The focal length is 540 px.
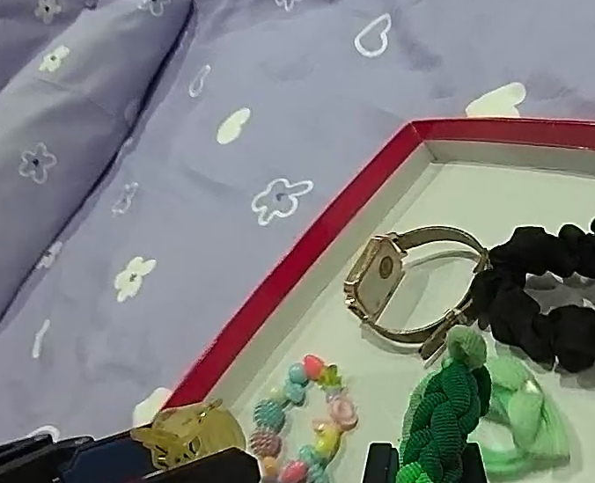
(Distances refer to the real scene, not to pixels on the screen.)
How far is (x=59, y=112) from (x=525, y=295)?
580 mm

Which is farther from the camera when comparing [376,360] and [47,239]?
[47,239]

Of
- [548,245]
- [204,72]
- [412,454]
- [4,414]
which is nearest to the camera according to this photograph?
[412,454]

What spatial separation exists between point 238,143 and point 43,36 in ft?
1.832

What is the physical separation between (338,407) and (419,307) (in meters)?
0.056

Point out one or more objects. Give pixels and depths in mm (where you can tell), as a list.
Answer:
- gold watch [406,279]: 246 mm
- light green hair tie [529,420]
- colourful bead bracelet [305,436]

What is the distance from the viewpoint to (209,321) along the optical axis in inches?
12.25

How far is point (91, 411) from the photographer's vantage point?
1.094 ft

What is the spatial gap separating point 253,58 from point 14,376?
0.371 metres

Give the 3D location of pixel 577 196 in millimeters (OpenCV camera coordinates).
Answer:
(119, -22, 211)

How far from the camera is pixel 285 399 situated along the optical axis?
0.238 m

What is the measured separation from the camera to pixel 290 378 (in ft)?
0.800

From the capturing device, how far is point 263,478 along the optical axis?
0.698 ft

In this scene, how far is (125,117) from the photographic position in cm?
64.1

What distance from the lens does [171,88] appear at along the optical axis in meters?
0.626

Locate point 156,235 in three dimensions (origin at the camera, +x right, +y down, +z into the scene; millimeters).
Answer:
(-115, -7, 430)

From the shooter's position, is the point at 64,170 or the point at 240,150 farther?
the point at 64,170

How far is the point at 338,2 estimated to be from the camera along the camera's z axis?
43.8 cm
